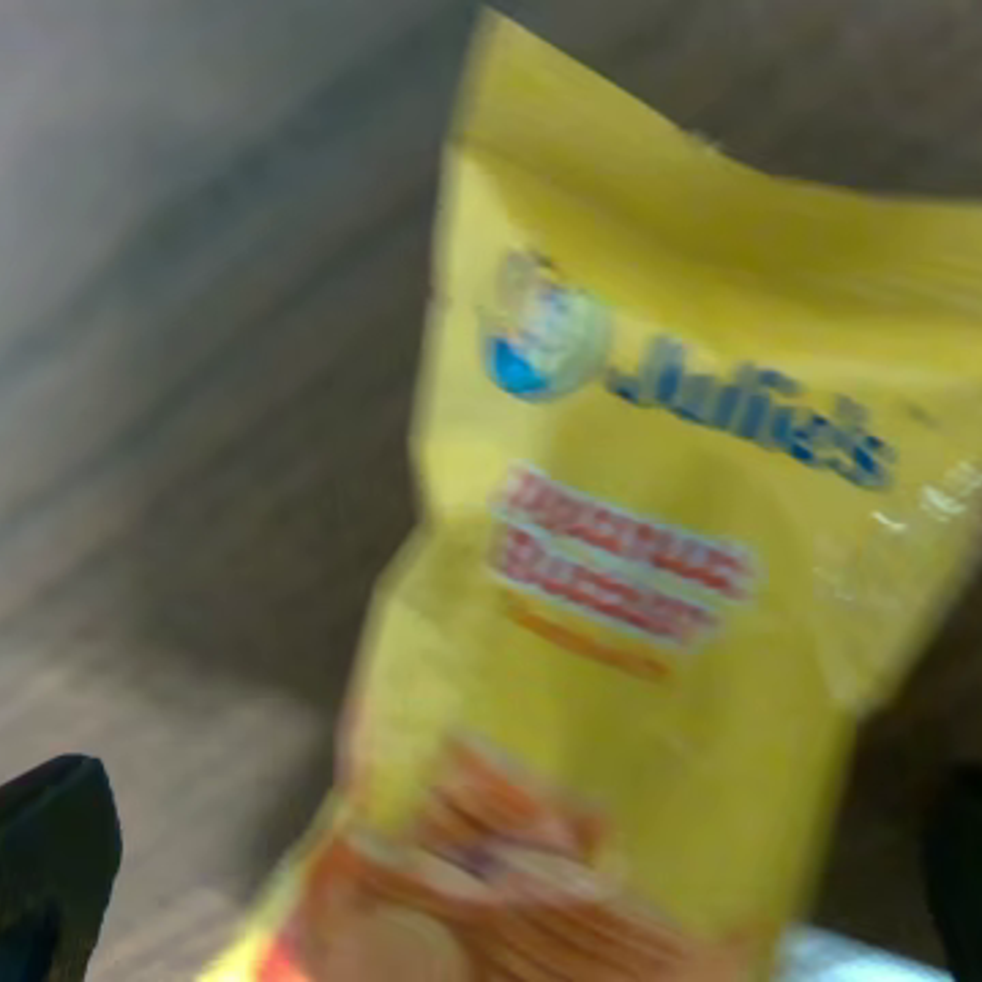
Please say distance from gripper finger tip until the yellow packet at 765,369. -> Looks like 5.3 cm.
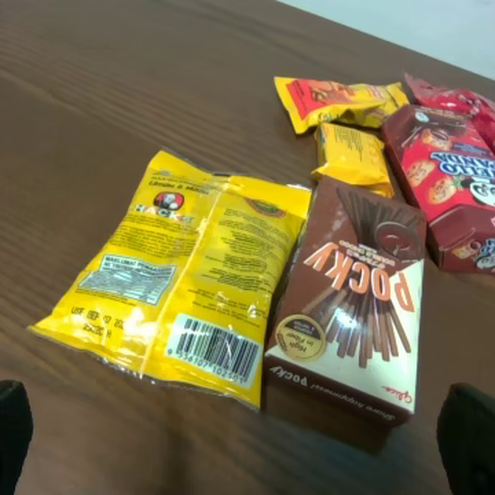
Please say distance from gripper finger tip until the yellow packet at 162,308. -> Looks like 12.4 cm.
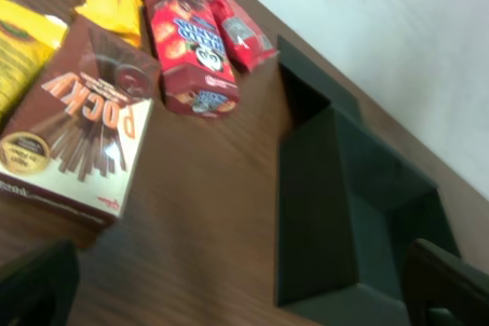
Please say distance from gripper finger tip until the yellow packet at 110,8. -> Looks like 27.0 cm.
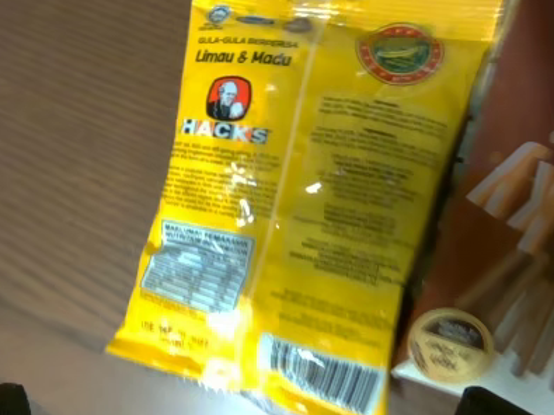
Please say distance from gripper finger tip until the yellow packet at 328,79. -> Looks like 11.5 cm.
